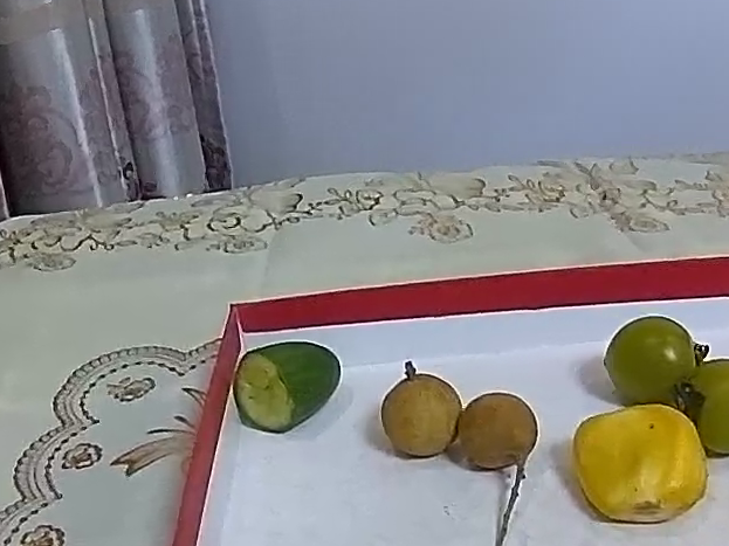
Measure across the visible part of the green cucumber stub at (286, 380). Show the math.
Actual span ≈ 3.4 cm
Endpoints: (286, 341), (286, 430)
Span in pixels = 430 - 341 = 89 px
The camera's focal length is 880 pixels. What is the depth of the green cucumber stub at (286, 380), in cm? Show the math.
Distance = focal length * actual span / span in pixels = 880 * 3.4 / 89 = 33.6 cm
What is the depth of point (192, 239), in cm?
54.2
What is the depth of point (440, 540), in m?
0.277
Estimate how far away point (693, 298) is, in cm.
36.2
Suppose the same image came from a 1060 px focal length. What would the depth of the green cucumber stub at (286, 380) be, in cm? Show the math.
Distance = focal length * actual span / span in pixels = 1060 * 3.4 / 89 = 40.5 cm
